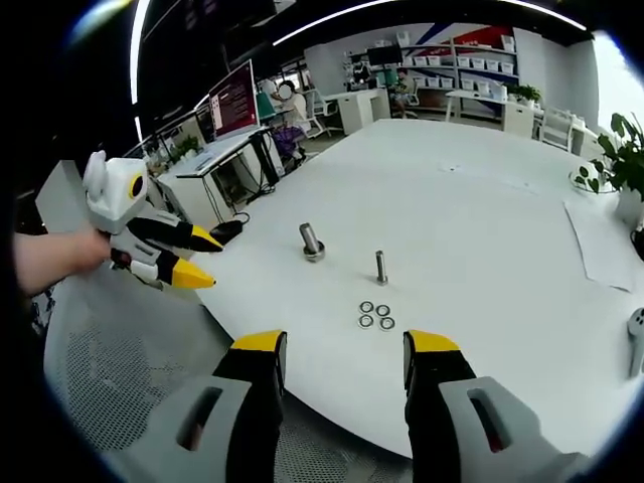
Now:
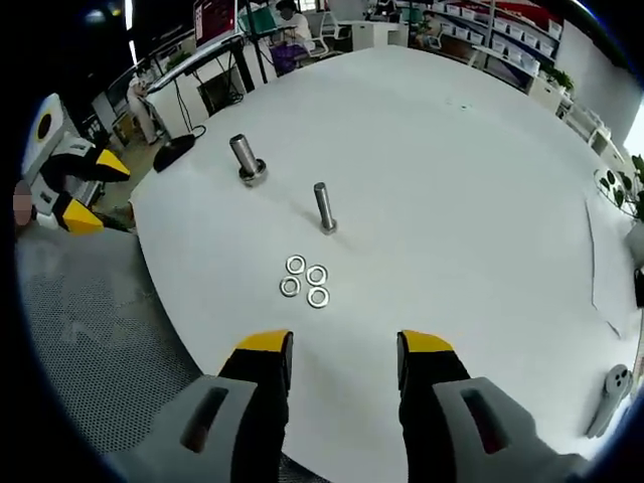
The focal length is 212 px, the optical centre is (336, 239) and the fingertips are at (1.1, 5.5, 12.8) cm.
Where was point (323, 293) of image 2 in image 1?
[390, 321]
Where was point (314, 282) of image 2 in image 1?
[382, 315]
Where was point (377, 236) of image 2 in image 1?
[417, 280]
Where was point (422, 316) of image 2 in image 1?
[466, 325]
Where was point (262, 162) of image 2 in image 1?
[321, 243]
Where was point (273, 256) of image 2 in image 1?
[346, 304]
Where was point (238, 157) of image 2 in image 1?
[305, 240]
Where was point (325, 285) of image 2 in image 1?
[390, 316]
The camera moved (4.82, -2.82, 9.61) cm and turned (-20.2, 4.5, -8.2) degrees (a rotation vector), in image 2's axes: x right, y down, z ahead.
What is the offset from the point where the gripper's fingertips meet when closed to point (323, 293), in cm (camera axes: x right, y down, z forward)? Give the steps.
Same point in image 1: (390, 321)
Lens distortion: too large to triangulate
Estimated depth ≈ 17.8 cm
Right of the camera = (x - centre x) * depth / focal length = (323 - 336) * 17.8 / 212 = -1.1 cm
Down from the camera = (y - centre y) * depth / focal length = (293 - 239) * 17.8 / 212 = 4.5 cm
From the fingertips = (right, down, depth) - fingertips = (-1.1, 4.5, 17.8) - (1.1, 5.5, 12.8) = (-2.2, -1.0, 5.0) cm
Between the fingers? no
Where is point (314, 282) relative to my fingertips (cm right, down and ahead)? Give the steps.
Same point in image 1: (382, 315)
Lens distortion: small
Corrected for the turn = (382, 315) rotated by (20.2, -4.5, 8.2) degrees = (357, 241)
Disparity in x = 357 - 314 = 43 px
Pixels from centre = 357 - 336 = 21 px
Depth = (focal length * move right - pixels from centre * move ahead) / disparity = (212 * 4.82 - 21 * 9.61) / 43 = (1021.84 - 201.81) / 43 = 820.03 / 43 = 19.1 cm
Right of the camera = (x - centre x) * depth / focal length = (314 - 336) * 19.1 / 212 = -2.0 cm
Down from the camera = (y - centre y) * depth / focal length = (282 - 239) * 19.1 / 212 = 3.9 cm
From the fingertips = (right, down, depth) - fingertips = (-2.0, 3.9, 19.1) - (1.1, 5.5, 12.8) = (-3.1, -1.6, 6.3) cm
Between the fingers? no
